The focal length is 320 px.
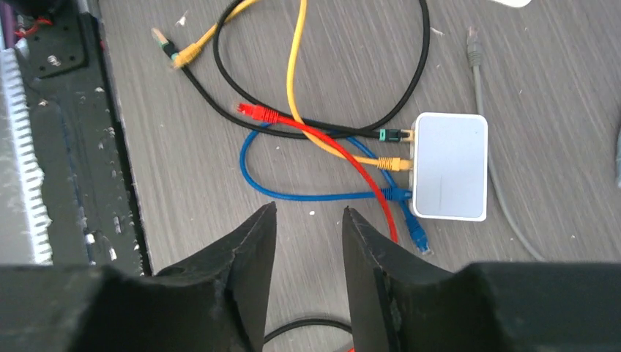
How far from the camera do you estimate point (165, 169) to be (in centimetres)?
36.2

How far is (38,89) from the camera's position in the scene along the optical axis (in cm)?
38.5

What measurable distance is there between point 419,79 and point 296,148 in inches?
6.00

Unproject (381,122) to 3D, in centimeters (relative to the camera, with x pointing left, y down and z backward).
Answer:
(-7.2, -5.6, -33.0)

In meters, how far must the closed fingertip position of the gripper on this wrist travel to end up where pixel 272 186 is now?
0.202

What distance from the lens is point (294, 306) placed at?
0.332m

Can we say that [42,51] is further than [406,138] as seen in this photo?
Yes

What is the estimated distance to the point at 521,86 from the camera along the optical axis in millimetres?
329

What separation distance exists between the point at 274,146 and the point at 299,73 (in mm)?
87

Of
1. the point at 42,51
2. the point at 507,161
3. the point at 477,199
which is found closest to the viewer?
the point at 477,199

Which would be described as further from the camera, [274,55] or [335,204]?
[274,55]

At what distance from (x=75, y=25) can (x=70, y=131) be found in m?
0.131

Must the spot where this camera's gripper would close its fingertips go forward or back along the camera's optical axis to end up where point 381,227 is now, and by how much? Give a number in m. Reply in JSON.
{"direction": "forward", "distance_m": 0.181}

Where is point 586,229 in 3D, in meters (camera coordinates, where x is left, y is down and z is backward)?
(-0.270, 0.052, -0.308)

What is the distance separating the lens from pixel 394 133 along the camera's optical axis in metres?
0.321

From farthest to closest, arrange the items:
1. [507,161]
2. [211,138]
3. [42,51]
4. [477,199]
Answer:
[42,51] → [211,138] → [507,161] → [477,199]

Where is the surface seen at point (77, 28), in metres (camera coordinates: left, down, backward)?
(0.287, -0.181, -0.382)

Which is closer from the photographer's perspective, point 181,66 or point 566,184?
point 566,184

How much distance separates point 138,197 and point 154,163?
44mm

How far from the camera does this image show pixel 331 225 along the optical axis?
1.103 ft

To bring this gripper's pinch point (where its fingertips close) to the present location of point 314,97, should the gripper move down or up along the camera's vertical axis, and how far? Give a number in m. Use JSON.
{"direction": "up", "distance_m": 0.105}

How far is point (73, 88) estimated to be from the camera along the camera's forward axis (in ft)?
1.250

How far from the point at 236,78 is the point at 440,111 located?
23.0 cm

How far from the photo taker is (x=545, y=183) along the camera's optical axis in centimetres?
31.7

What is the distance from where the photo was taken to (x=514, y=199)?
319 mm

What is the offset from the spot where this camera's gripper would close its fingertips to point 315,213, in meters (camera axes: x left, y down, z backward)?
(-0.007, 0.022, -0.190)
